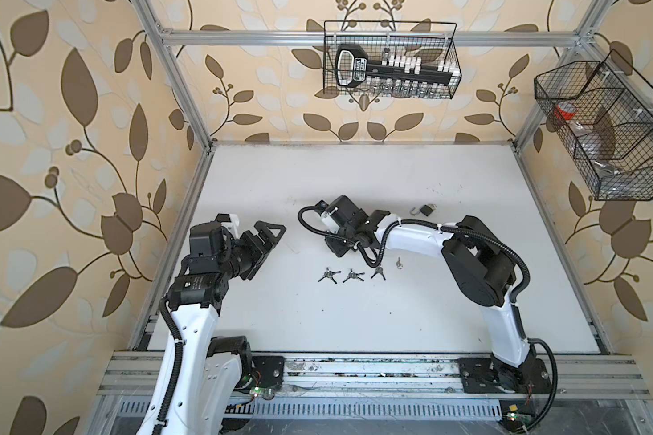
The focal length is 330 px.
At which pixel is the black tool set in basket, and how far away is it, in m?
(354, 67), 0.858 m
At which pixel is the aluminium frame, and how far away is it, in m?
(168, 40), 0.937 m
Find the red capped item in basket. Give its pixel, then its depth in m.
(564, 110), 0.891 m
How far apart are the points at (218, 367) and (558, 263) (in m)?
0.911
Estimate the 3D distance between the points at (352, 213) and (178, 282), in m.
0.377
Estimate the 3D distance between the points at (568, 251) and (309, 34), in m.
1.016
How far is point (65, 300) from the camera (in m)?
0.653
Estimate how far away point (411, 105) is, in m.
1.137
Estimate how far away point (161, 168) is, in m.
0.989
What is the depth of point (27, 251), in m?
0.575
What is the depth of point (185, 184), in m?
1.165
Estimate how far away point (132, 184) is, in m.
0.858
